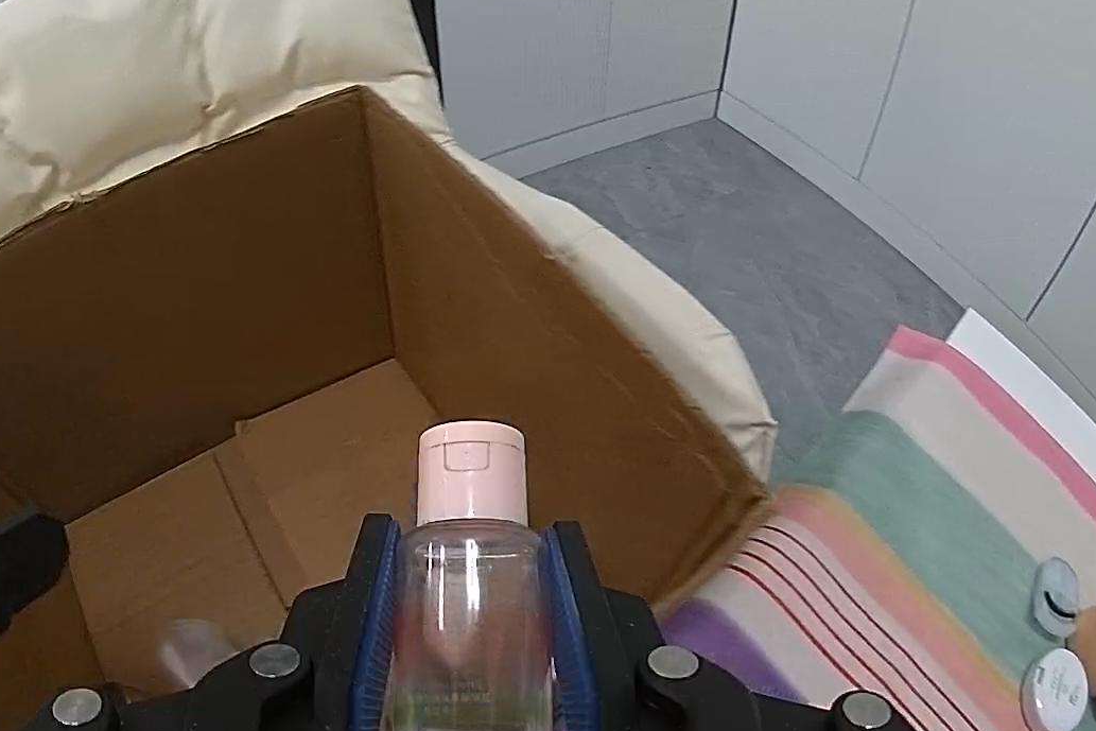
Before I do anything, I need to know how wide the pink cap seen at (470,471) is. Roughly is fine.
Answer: roughly 2 centimeters
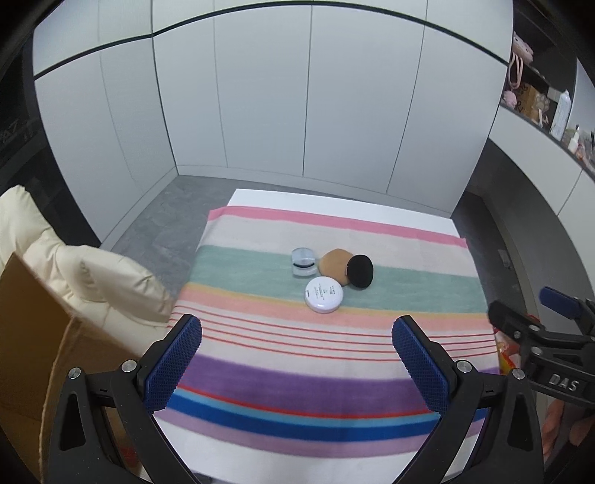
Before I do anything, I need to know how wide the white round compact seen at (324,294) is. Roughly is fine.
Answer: roughly 6 centimeters
